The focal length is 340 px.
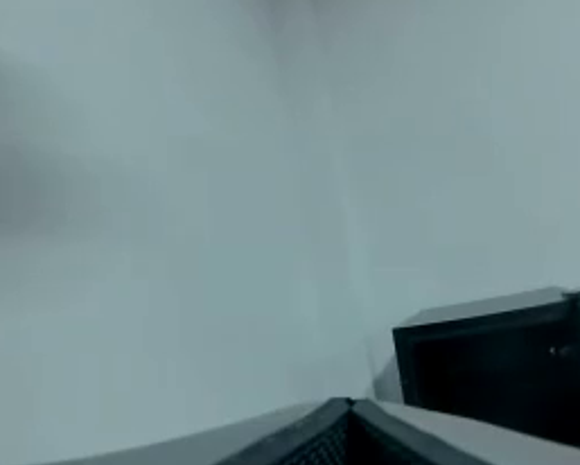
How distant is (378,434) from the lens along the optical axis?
0.085 metres

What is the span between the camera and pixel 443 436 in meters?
0.074

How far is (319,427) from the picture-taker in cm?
8.8

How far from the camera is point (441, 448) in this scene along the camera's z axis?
2.69 inches
